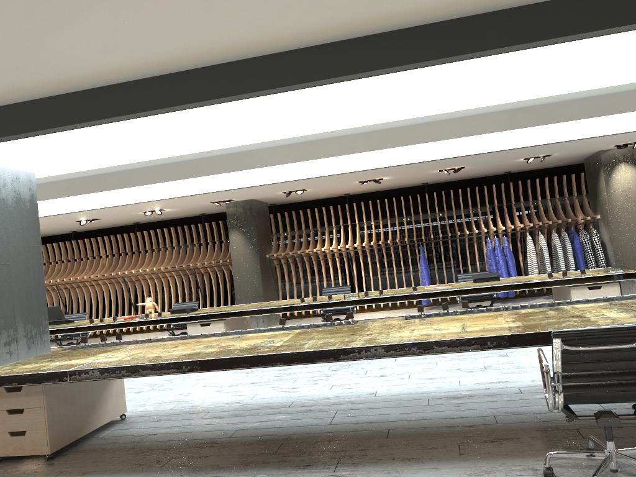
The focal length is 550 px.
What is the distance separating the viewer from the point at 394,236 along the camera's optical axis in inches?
761

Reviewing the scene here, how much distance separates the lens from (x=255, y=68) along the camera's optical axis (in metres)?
3.76

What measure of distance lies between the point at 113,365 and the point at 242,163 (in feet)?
10.8

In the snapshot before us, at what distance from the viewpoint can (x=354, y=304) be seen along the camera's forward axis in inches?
297

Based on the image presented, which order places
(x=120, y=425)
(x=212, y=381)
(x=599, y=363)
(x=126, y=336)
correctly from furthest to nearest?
(x=126, y=336)
(x=212, y=381)
(x=120, y=425)
(x=599, y=363)

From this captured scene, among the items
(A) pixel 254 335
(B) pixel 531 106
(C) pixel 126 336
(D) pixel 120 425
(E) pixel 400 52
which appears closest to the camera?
(E) pixel 400 52

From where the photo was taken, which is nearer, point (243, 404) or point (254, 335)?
point (254, 335)

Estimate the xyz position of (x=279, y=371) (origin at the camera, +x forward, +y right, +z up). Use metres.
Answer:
(6.91, -0.49, -1.79)

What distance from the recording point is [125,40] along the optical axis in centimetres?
326

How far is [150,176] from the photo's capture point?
23.1 ft

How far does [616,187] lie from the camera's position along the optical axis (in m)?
10.4

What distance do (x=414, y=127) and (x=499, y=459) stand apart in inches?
156

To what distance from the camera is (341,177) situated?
33.2 ft

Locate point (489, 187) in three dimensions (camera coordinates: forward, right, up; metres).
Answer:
(16.97, 5.27, 1.29)

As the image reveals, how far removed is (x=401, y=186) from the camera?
12.7m

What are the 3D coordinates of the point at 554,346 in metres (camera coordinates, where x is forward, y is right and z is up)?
(2.84, 1.22, -0.60)

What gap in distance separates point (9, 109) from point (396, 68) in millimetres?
2883

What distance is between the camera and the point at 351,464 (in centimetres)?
359

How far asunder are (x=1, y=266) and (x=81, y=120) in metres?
1.84

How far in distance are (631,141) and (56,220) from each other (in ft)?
37.4

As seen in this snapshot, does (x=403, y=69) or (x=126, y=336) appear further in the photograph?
(x=126, y=336)

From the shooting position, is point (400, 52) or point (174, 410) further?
point (174, 410)

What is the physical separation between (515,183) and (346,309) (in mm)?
9987
